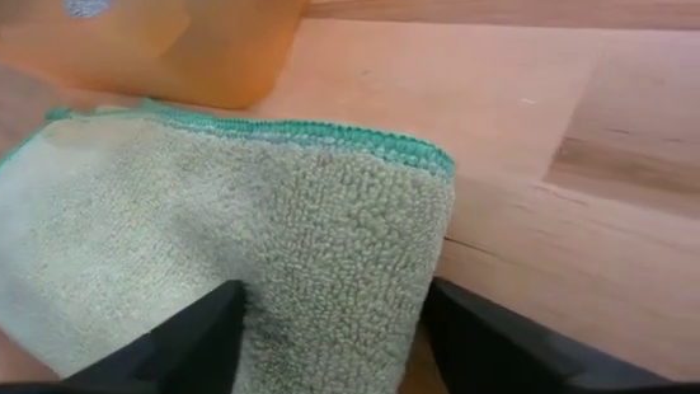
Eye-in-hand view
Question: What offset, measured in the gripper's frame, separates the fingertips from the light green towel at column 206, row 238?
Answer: 4 cm left; 1 cm up; 2 cm forward

